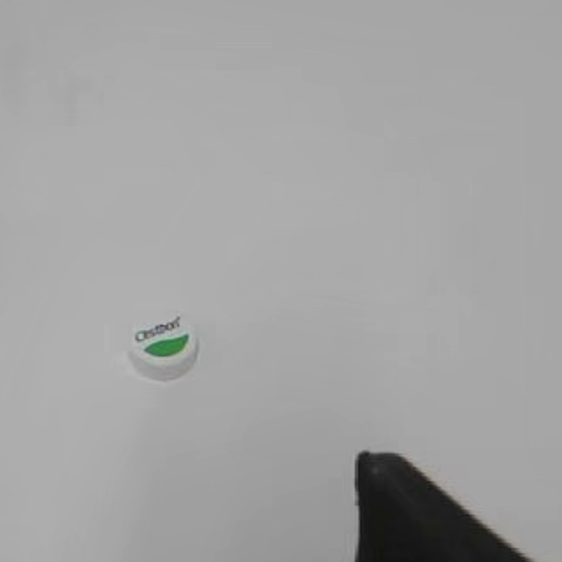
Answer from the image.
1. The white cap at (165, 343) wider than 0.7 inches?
yes
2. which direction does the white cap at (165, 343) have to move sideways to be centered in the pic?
right
